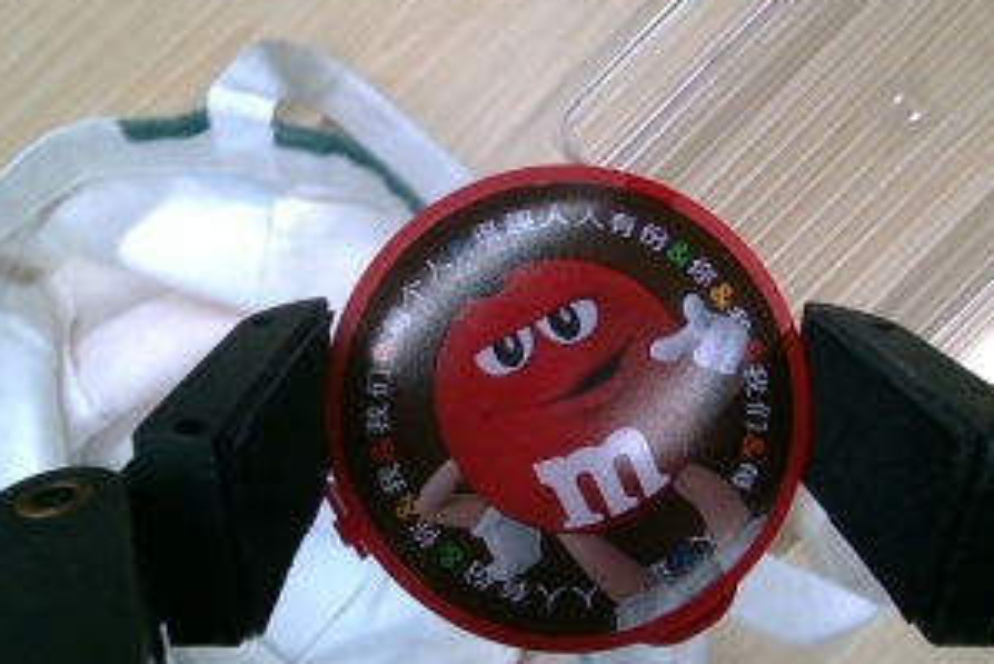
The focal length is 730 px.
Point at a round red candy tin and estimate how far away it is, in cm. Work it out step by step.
Pixel: (568, 415)
Edge pixels: (567, 168), (567, 648)
Apparent span = 648 - 168 = 480 px
Physical span ≈ 5.7 cm
Depth = focal length × physical span / apparent span = 730 × 5.7 / 480 = 8.7 cm
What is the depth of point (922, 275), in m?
0.294
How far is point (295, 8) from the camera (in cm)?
33.4
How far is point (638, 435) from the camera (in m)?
0.085
